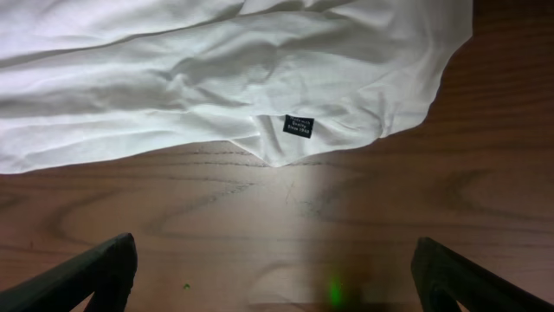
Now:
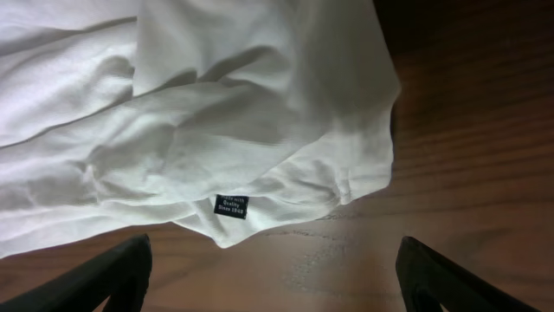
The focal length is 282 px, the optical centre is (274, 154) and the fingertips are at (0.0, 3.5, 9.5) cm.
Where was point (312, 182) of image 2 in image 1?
[372, 111]
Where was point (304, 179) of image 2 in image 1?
[367, 108]
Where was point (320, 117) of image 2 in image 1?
[421, 46]
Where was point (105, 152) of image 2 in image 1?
[195, 64]
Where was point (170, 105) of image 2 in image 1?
[278, 26]
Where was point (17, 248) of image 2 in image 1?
[50, 161]
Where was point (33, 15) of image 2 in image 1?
out of view
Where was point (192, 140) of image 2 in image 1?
[301, 57]
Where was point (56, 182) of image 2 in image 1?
[131, 89]
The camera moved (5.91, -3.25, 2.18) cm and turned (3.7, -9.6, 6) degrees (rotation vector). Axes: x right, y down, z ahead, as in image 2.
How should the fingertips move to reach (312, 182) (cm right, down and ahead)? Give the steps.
Match in image 1: (372, 111)
Lens distortion: small
Without the rotation = (372, 111) rotated by (-3.7, 9.6, -6) degrees = (423, 114)
Parallax in x = 423 - 312 = 111 px
Pixels from centre = 423 - 274 = 149 px
Depth = (focal length · move right - pixels from centre · move ahead) / parallax = (282 · 5.91 - 149 · 2.18) / 111 = (1666.62 - 324.82) / 111 = 1341.8 / 111 = 12.1 cm
Right of the camera = (x - centre x) · depth / focal length = (312 - 274) · 12.1 / 282 = 1.6 cm
Down from the camera = (y - centre y) · depth / focal length = (182 - 154) · 12.1 / 282 = 1.2 cm
Offset = (right, down, depth) - fingertips = (1.6, 1.2, 12.1) - (0.0, 3.5, 9.5) = (1.6, -2.3, 2.6) cm
Between the fingers? no
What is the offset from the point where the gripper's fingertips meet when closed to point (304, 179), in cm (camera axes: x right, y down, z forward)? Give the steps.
Match in image 1: (367, 108)
Lens distortion: small
Without the rotation = (367, 108) rotated by (-3.7, 9.6, -6) degrees = (417, 111)
Parallax in x = 417 - 304 = 113 px
Pixels from centre = 417 - 274 = 143 px
Depth = (focal length · move right - pixels from centre · move ahead) / parallax = (282 · 5.91 - 143 · 2.18) / 113 = (1666.62 - 311.74) / 113 = 1354.88 / 113 = 12.0 cm
Right of the camera = (x - centre x) · depth / focal length = (304 - 274) · 12.0 / 282 = 1.3 cm
Down from the camera = (y - centre y) · depth / focal length = (179 - 154) · 12.0 / 282 = 1.1 cm
Offset = (right, down, depth) - fingertips = (1.3, 1.1, 12.0) - (0.0, 3.5, 9.5) = (1.3, -2.4, 2.5) cm
Between the fingers? no
